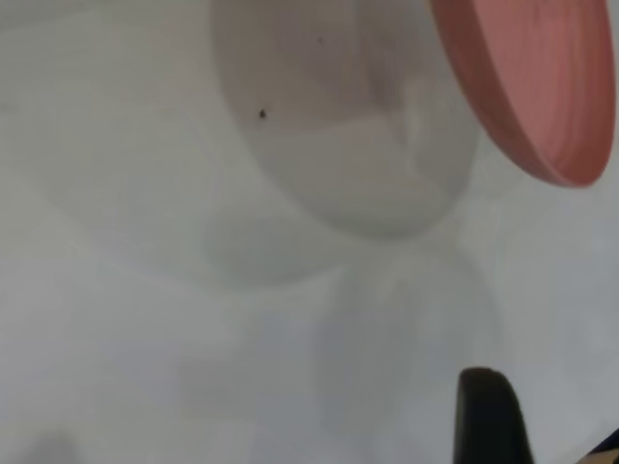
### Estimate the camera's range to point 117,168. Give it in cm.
24.0

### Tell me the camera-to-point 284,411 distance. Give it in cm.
25.1

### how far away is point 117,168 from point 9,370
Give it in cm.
6.5

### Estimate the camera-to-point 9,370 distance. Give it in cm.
21.3

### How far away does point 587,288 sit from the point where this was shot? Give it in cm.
36.4

